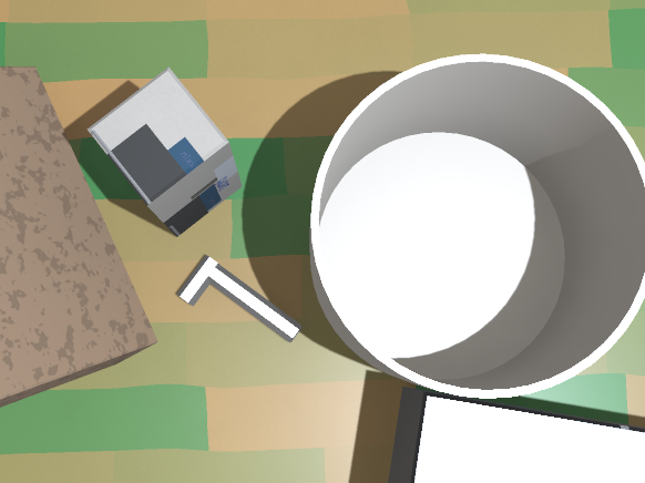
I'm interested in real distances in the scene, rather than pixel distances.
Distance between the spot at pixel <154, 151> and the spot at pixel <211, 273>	63 mm
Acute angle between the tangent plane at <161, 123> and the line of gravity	90 degrees
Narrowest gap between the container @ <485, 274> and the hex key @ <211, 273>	7 mm
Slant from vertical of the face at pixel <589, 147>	1 degree
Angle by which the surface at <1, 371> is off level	55 degrees
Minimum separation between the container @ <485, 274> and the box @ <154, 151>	22 mm
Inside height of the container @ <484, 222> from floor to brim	68 mm
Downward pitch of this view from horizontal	83 degrees
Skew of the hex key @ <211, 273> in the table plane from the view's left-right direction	36 degrees
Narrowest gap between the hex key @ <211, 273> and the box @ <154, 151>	9 mm
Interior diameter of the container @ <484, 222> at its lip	72 mm
